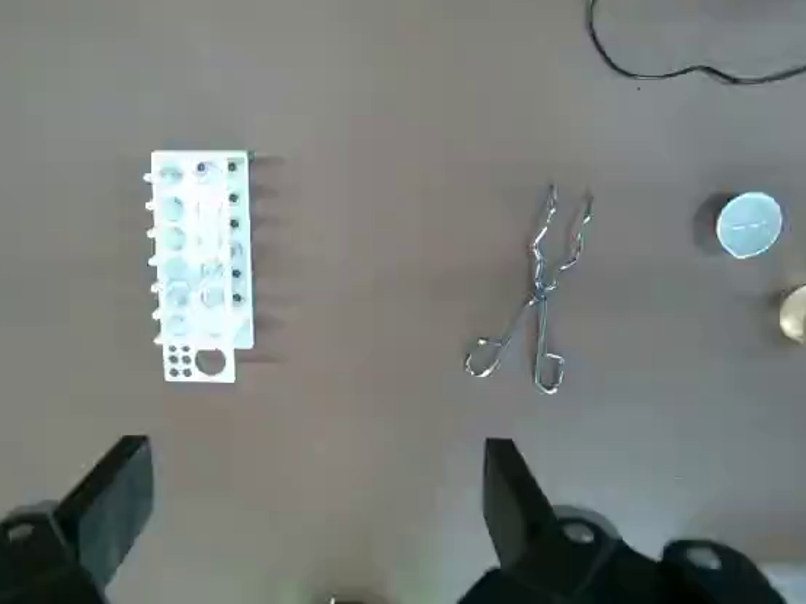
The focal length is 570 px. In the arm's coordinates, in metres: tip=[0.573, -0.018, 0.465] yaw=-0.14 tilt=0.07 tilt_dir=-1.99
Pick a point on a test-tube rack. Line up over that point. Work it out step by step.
Test-tube rack: pixel (201, 268)
Going straight down, the gripper lands at: (359, 226)
Offset right in the image ≈ -0.147 m
Offset up in the image ≈ -0.026 m
Image right, in the arm's axes = (cos(yaw), sin(yaw)) = (cos(-0.14), sin(-0.14)) = (0.990, -0.140)
Image up, in the arm's axes = (-sin(yaw), cos(yaw)) = (0.140, 0.990)
Move = offset right * image right + offset up * image up = -0.147 * (0.990, -0.140) + (-0.026) * (0.140, 0.990) = (-0.149, -0.005) m
New position = tip + move = (0.573, -0.018) + (-0.149, -0.005) = (0.424, -0.023) m
Length of the move = sqrt((-0.149)^2 + (-0.005)^2) = 0.149 m
Lined up to begin with (within 0.02 m)? 0.149 >= 0.02, so no
